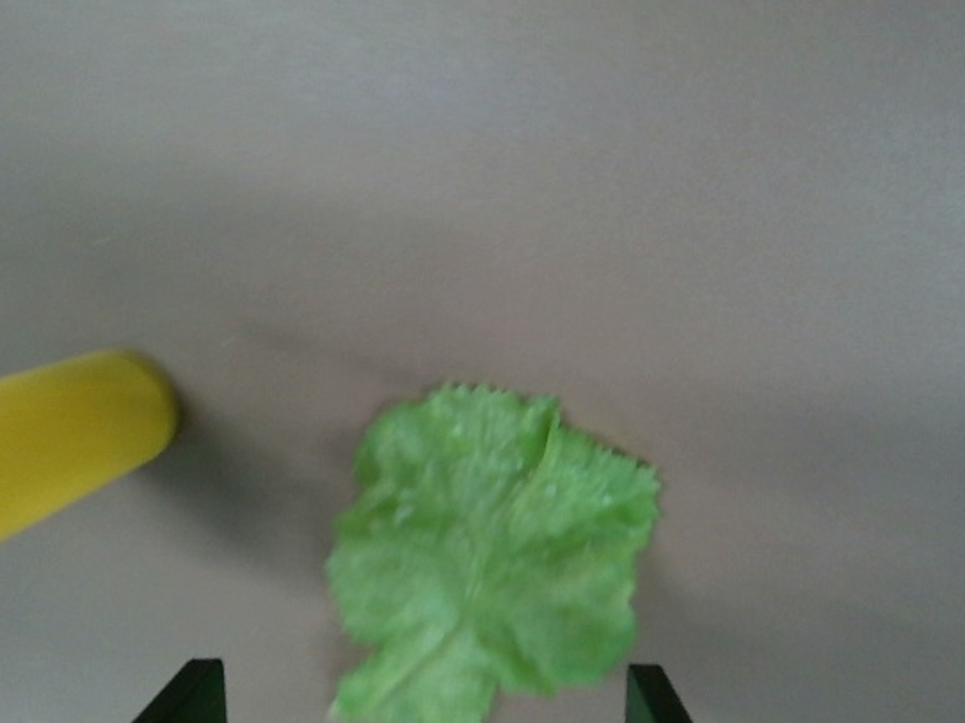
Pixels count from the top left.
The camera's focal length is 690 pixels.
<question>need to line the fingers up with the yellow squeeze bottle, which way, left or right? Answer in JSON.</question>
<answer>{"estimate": "left"}</answer>
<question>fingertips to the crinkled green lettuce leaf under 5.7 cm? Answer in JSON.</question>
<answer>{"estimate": false}</answer>
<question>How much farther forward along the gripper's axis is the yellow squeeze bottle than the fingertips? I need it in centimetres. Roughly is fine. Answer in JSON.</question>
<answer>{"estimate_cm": 4}</answer>
